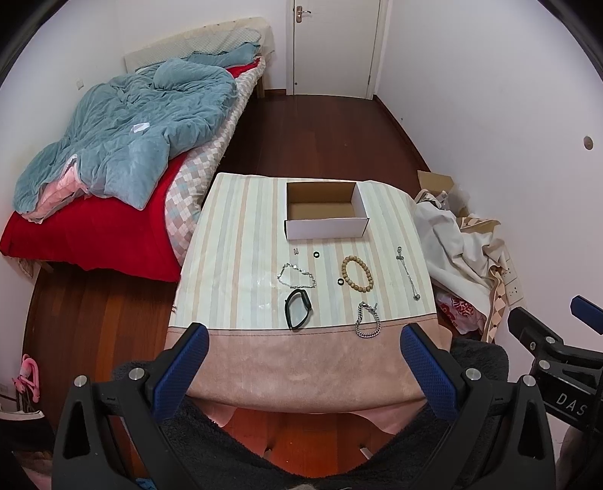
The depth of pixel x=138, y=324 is 81.8 centimetres.
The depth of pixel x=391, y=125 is 184.3 centimetres.
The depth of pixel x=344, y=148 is 153.3 centimetres.
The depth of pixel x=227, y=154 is 147.1 centimetres.
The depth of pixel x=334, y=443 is 60.3 centimetres.
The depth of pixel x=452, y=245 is 79.3 centimetres.
